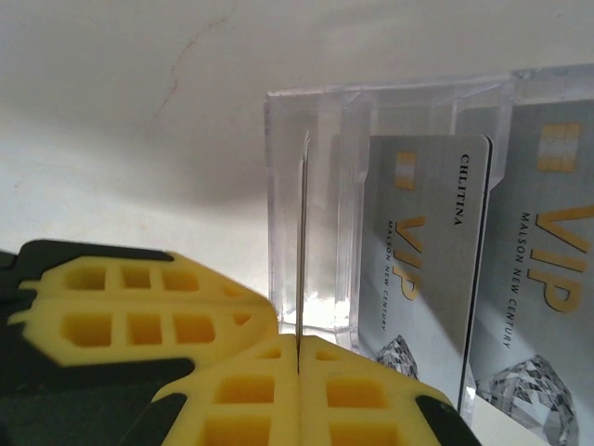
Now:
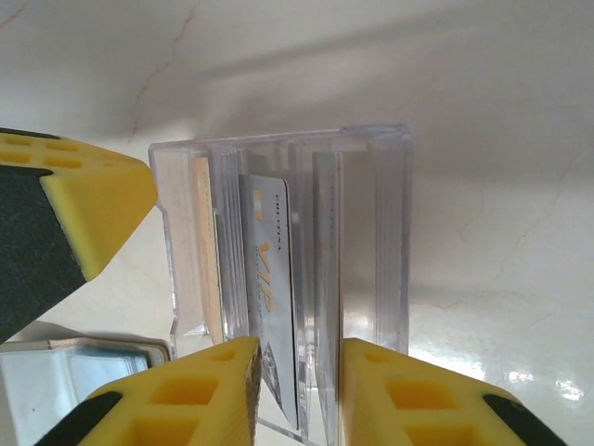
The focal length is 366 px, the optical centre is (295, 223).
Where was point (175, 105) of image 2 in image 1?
[227, 68]
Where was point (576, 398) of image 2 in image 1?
out of view
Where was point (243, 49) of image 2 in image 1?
[319, 16]
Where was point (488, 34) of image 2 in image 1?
out of view
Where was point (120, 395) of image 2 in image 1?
on the gripper
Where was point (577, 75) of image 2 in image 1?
out of view
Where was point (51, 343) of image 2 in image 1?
hidden
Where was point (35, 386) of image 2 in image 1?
hidden
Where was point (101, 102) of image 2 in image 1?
[136, 52]
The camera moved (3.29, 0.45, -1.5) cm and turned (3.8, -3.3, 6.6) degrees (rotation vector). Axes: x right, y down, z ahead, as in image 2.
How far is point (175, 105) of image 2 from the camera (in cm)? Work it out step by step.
In image 1: (227, 68)
Lens distortion: small
Corrected for the turn = (227, 68) rotated by (-3.8, 3.3, -6.6) degrees = (235, 104)
Disparity in x = 235 − 175 = 60 px
Pixels from centre = 235 − 295 = -60 px
Depth = (focal length × move right − pixels from centre × move ahead) ÷ disparity = (366 × 3.29 − (-60) × (-1.5)) ÷ 60 = (1204.14 − 90) ÷ 60 = 1114.14 ÷ 60 = 18.6 cm
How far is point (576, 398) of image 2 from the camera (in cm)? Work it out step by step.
In image 1: out of view, so can't triangulate
Depth by eye ≈ 13.9 cm
